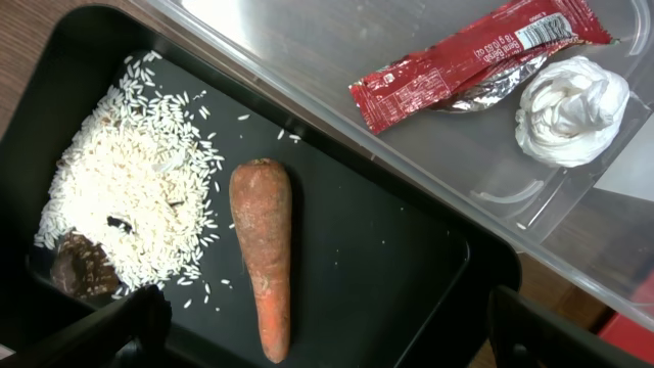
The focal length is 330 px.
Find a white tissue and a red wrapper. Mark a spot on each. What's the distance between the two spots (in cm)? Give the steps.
White tissue: pixel (575, 97), depth ≈ 15.8 cm
Red wrapper: pixel (532, 27), depth ≈ 17.1 cm
Difference across the image ≈ 4.2 cm
Depth difference = 17.1 - 15.8 = 1.3 cm
Straight-line distance = sqrt(difference across the image^2 + depth difference^2) = sqrt(4.2^2 + 1.3^2) = 4.4 cm
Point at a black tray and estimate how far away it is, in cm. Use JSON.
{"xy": [399, 267], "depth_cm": 21.5}
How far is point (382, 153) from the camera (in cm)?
20.3
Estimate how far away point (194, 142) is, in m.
0.20
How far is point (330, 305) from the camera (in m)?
0.22
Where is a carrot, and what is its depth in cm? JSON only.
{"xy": [260, 184], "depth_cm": 17.3}
